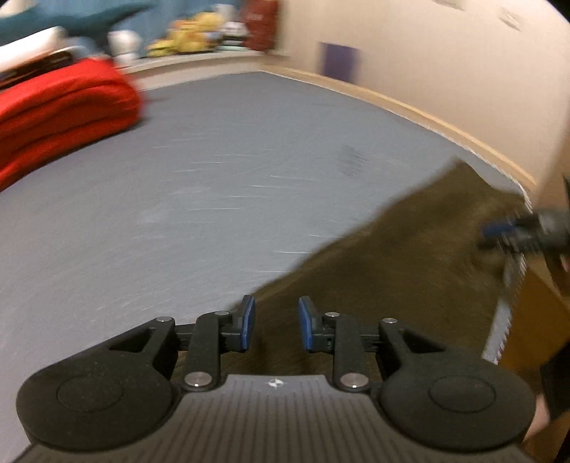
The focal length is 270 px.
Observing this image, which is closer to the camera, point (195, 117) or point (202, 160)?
point (202, 160)

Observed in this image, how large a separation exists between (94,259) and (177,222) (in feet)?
0.48

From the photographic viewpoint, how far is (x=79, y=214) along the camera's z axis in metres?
0.39

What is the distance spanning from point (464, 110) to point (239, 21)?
1.41m

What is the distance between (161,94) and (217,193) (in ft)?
2.81

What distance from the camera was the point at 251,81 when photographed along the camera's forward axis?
3.682 ft

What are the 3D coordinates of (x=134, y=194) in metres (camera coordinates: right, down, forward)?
(-0.270, -0.080, 0.436)

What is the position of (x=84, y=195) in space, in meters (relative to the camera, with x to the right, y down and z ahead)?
(-0.400, -0.087, 0.429)

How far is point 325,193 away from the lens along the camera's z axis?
1.537 feet

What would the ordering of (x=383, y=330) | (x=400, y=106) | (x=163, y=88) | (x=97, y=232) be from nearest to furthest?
(x=383, y=330), (x=97, y=232), (x=400, y=106), (x=163, y=88)

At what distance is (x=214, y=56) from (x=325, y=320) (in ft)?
4.94

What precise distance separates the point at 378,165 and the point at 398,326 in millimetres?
552

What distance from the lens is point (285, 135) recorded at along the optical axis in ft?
2.12

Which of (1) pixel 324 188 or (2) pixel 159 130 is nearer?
(1) pixel 324 188

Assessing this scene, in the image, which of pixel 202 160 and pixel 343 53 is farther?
pixel 343 53

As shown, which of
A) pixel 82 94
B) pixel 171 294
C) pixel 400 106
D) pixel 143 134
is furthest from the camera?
pixel 400 106

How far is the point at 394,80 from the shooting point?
3.841 feet

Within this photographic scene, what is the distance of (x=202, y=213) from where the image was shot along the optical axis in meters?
0.41

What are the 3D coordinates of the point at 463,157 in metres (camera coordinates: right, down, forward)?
(0.600, -0.263, 0.689)

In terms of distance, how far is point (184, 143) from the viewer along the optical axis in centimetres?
59.5

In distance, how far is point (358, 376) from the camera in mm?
62

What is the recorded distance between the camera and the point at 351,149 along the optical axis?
0.61m

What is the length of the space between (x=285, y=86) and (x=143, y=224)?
1.01 m
